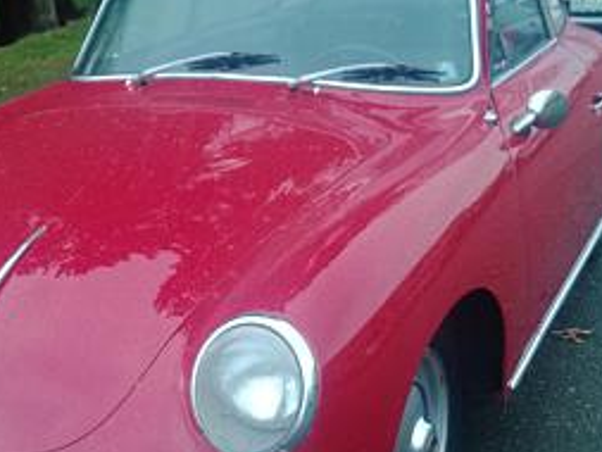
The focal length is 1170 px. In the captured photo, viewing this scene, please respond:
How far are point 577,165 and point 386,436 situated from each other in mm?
1842

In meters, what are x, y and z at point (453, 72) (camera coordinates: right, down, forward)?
(0.44, -0.44, 3.48)

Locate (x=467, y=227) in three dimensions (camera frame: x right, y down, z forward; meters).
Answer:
(0.41, 0.00, 2.91)

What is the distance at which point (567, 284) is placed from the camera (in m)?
3.98

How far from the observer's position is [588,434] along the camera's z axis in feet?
11.8

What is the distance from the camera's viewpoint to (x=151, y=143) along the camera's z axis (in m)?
3.15

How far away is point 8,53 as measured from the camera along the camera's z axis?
8.63 m

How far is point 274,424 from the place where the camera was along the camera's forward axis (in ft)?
7.16

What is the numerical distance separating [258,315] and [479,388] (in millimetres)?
1201

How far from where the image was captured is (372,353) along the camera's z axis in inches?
94.1

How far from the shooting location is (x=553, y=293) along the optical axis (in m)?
3.76

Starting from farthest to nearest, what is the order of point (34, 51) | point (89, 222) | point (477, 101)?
point (34, 51) > point (477, 101) > point (89, 222)

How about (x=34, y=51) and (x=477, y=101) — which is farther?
(x=34, y=51)

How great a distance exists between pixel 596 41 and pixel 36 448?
3279 millimetres

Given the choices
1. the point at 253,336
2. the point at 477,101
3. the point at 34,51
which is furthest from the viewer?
the point at 34,51

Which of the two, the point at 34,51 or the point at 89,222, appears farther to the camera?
the point at 34,51

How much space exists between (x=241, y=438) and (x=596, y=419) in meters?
1.83

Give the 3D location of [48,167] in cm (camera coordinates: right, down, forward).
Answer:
(-67, -15, 306)

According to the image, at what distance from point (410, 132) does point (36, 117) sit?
3.76ft

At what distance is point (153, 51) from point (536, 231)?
1.34m

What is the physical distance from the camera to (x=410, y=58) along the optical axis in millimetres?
3547

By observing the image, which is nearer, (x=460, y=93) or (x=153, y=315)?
(x=153, y=315)

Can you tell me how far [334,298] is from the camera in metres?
2.38
